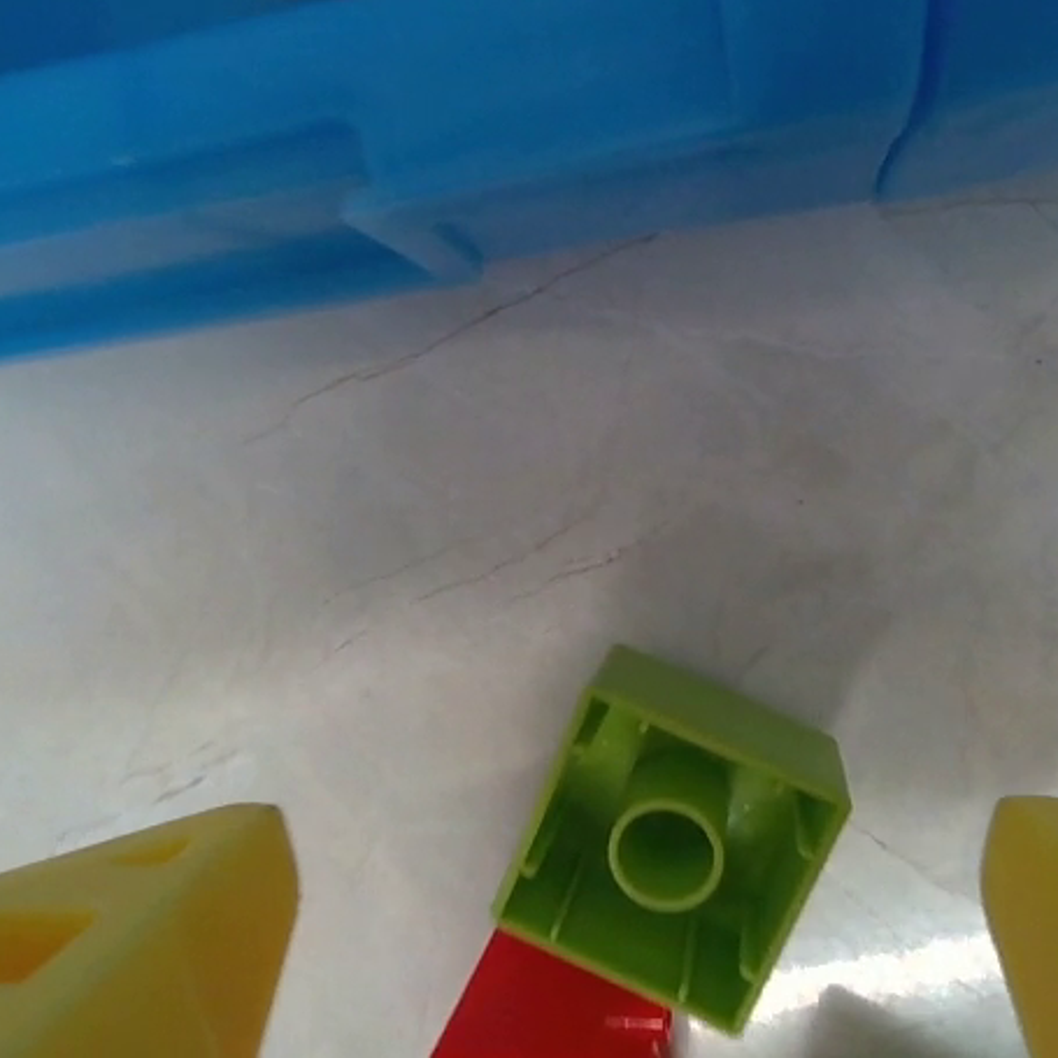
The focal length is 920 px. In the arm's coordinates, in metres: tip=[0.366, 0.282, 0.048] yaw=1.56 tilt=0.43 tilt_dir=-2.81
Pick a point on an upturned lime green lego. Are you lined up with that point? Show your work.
Upturned lime green lego: pixel (675, 838)
Going straight down, the gripper lands at: (650, 805)
Gap right in the image ~ 0.002 m
Gap up in the image ~ -0.007 m
Image right, in the arm's axes = (cos(yaw), sin(yaw)) = (cos(1.56), sin(1.56)) = (0.011, 1.000)
Image up, in the arm's axes = (-sin(yaw), cos(yaw)) = (-1.000, 0.011)
Move = gap right * image right + gap up * image up = 0.002 * (0.011, 1.000) + (-0.007) * (-1.000, 0.011) = (0.007, 0.002) m
New position = tip + move = (0.366, 0.282) + (0.007, 0.002) = (0.373, 0.284) m
Distance to move = sqrt(0.007**2 + 0.002**2) = 0.007 m
Lined up (within 0.02 m)? 0.007 < 0.02, so yes
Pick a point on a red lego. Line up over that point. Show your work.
Red lego: pixel (552, 1017)
Going straight down, the gripper lands at: (650, 805)
Gap right in the image ~ -0.013 m
Gap up in the image ~ -0.029 m
Image right, in the arm's axes = (cos(yaw), sin(yaw)) = (cos(1.56), sin(1.56)) = (0.011, 1.000)
Image up, in the arm's axes = (-sin(yaw), cos(yaw)) = (-1.000, 0.011)
Move = gap right * image right + gap up * image up = -0.013 * (0.011, 1.000) + (-0.029) * (-1.000, 0.011) = (0.029, -0.013) m
New position = tip + move = (0.366, 0.282) + (0.029, -0.013) = (0.395, 0.269) m
Distance to move = sqrt(0.029**2 + (-0.013)**2) = 0.032 m
Lined up before the move (within 0.02 m)? 0.032 >= 0.02, so no
